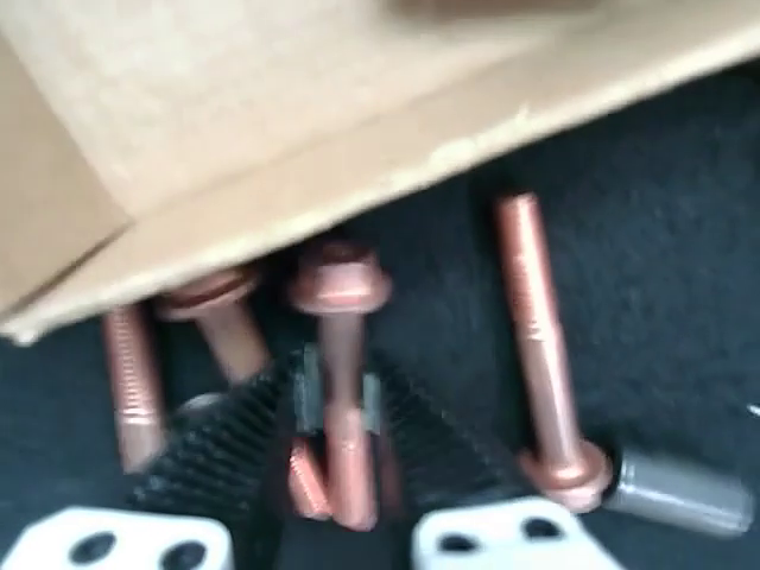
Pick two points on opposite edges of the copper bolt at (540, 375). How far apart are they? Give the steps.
Actual size ≈ 7.7 cm
Opposite edges: (497, 219), (578, 510)
Apparent size = sqrt((578 - 497)^2 + (510 - 219)^2) = 302 px
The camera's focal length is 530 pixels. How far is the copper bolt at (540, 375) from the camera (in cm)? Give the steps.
Distance from the camera = focal length * actual size / apparent size = 530 * 7.7 / 302 = 13.5 cm
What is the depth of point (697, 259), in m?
0.12
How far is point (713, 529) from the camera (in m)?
0.14
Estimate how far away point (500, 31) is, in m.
0.11
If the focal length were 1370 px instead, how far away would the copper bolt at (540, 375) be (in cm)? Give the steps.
Distance from the camera = focal length * actual size / apparent size = 1370 * 7.7 / 302 = 34.9 cm
